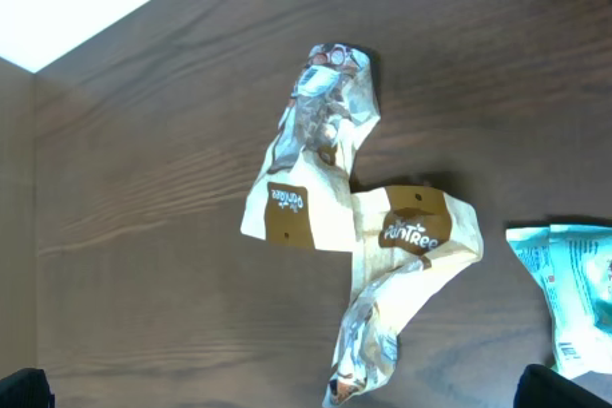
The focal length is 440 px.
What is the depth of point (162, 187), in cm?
59.2
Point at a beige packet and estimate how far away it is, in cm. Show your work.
Position in the image: (298, 213)
Opposite edges: (295, 245), (335, 44)
Size in pixels = √((335 - 295)² + (245 - 44)²) = 205 px
True size ≈ 22.0 cm
Depth = focal length · true size / size in pixels = 440 · 22.0 / 205 = 47.2 cm
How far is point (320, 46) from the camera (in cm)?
49.0
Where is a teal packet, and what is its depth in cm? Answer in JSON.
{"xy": [565, 253], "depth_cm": 32.1}
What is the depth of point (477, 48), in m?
0.409
